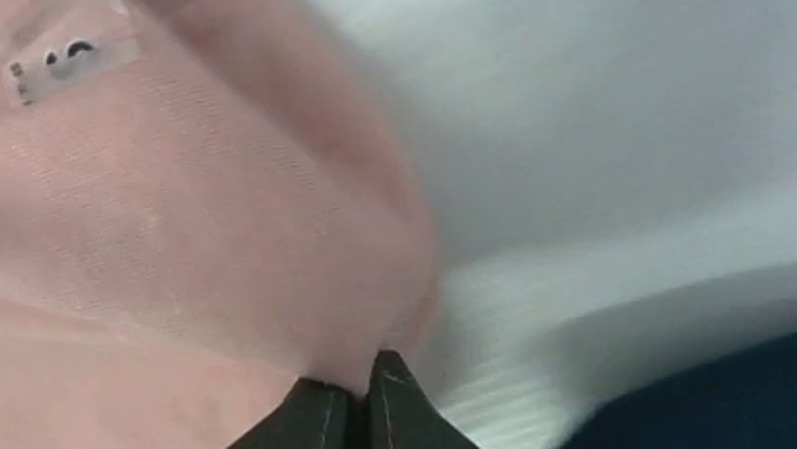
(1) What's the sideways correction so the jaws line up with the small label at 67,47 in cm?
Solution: Left by 4.6 cm
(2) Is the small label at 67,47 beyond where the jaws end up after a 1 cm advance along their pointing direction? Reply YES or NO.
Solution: YES
